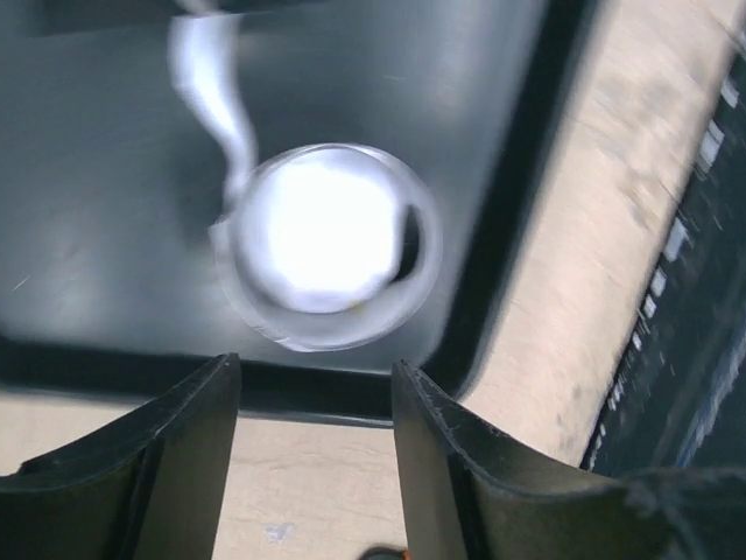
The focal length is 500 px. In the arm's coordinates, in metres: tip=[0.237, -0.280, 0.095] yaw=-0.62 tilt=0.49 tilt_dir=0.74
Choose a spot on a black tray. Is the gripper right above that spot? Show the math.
Black tray: pixel (56, 209)
Spot straight below the gripper: (301, 275)
Error right in the image ≈ -0.097 m
Error up in the image ≈ 0.031 m
Image right, in the arm's axes = (cos(yaw), sin(yaw)) = (cos(-0.62), sin(-0.62)) = (0.814, -0.581)
Image up, in the arm's axes = (-sin(yaw), cos(yaw)) = (0.581, 0.814)
Move = error right × image right + error up × image up = -0.097 × (0.814, -0.581) + 0.031 × (0.581, 0.814) = (-0.061, 0.082) m
Goal = tip + move = (0.237, -0.280) + (-0.061, 0.082) = (0.176, -0.198) m
Distance to move = √((-0.061)² + 0.082²) = 0.102 m
Lined up (within 0.02 m)? 0.102 ≥ 0.02, so no
